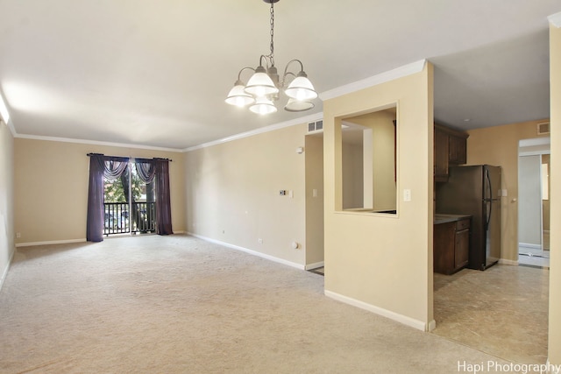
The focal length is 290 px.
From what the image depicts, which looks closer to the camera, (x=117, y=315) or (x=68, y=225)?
(x=117, y=315)

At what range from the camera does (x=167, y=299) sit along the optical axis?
11.5 ft

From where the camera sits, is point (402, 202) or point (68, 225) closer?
point (402, 202)

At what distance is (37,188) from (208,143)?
13.0ft

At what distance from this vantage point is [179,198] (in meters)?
8.65

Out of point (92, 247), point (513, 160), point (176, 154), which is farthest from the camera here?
point (176, 154)

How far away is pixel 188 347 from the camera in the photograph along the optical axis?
2443 mm

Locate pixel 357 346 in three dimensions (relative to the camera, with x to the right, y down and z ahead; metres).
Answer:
(0.64, 1.33, 2.43)

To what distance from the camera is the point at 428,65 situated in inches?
107

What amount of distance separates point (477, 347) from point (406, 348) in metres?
0.59

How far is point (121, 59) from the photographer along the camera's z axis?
8.79ft

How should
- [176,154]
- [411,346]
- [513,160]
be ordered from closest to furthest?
[411,346]
[513,160]
[176,154]

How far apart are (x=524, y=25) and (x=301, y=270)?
396cm

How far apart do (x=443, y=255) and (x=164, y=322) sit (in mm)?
3976

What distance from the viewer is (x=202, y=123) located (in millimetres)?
5332

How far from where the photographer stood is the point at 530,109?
414 centimetres

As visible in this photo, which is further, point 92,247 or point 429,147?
point 92,247

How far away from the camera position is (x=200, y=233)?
25.8 feet

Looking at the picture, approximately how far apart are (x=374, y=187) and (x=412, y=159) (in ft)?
4.31

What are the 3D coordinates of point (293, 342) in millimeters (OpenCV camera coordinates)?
(109, 1332, 2510)

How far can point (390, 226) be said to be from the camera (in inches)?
117

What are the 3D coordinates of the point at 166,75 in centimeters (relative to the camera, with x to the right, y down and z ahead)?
(-120, -117, 308)

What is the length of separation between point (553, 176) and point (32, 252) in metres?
8.05
